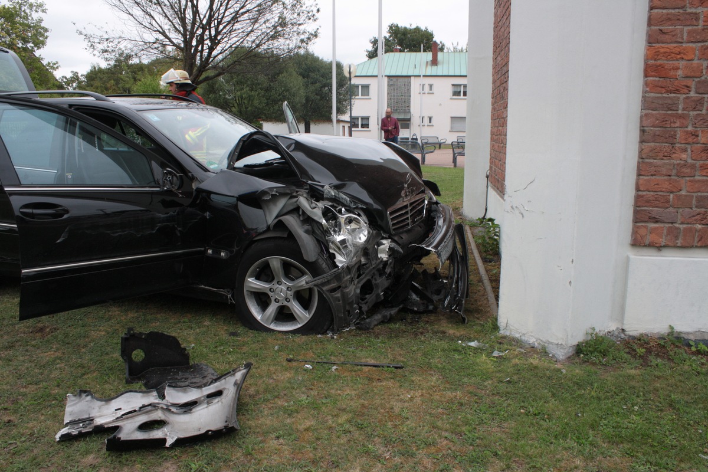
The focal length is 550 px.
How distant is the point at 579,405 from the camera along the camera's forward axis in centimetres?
323

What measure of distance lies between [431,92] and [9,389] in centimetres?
6055

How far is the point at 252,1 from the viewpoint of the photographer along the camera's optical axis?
18.5m

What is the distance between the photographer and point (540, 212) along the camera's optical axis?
389cm

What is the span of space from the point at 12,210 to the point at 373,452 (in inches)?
131

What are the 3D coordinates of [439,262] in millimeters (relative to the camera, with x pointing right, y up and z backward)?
(691, -211, -4422)

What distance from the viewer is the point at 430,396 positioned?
3.38 m

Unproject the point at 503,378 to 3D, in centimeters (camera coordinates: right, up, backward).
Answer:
(98, -93, -360)

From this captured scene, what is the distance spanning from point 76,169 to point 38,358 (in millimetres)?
1412

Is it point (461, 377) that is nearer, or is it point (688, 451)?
point (688, 451)

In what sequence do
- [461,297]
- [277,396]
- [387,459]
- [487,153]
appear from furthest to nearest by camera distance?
[487,153]
[461,297]
[277,396]
[387,459]

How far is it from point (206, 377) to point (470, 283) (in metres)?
3.17

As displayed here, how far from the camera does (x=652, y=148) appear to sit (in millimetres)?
3766

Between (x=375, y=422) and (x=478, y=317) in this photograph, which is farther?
(x=478, y=317)

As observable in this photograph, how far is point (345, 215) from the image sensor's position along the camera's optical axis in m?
4.26

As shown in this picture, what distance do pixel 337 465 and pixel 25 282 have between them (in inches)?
93.4

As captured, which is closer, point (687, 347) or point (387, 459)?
point (387, 459)

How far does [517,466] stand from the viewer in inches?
105

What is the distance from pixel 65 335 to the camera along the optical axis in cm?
440

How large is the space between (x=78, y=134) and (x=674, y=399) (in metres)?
4.47

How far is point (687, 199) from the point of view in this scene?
3.77 metres

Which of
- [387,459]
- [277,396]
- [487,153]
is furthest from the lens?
[487,153]

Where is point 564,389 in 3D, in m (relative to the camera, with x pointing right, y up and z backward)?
(1.31, -0.96, -3.42)
